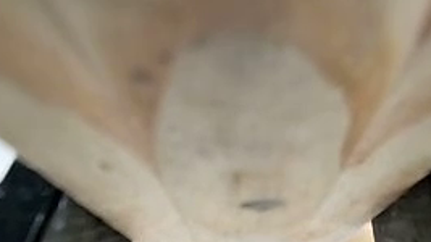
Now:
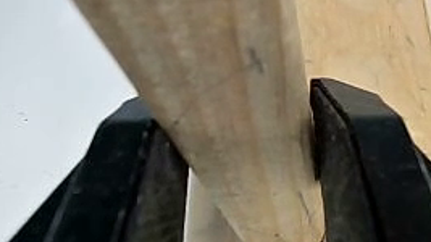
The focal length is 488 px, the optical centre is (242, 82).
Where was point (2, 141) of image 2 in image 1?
out of view
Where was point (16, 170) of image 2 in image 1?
out of view
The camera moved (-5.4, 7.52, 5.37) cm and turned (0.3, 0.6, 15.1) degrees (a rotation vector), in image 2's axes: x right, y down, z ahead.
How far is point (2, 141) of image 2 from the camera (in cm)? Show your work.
Same point in image 1: out of view, so can't triangulate
Estimated depth ≈ 15.8 cm
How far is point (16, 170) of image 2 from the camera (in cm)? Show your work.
Same point in image 1: out of view, so can't triangulate
Estimated depth ≈ 15.1 cm
